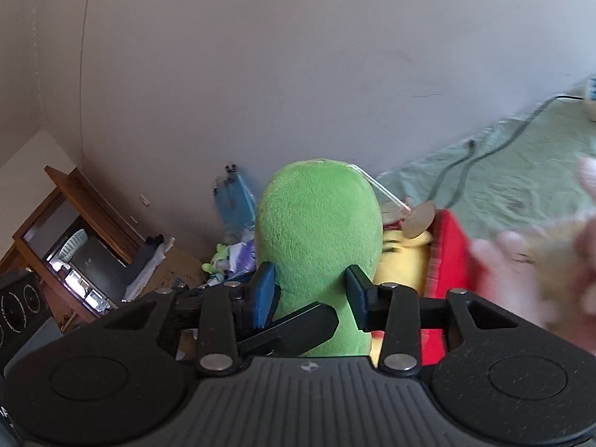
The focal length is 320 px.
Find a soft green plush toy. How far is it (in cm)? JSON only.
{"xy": [317, 254], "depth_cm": 13.4}
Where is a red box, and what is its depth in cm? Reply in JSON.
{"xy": [448, 254], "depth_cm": 27.8}
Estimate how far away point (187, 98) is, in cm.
95.7
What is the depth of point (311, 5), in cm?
58.2
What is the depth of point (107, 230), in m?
1.84
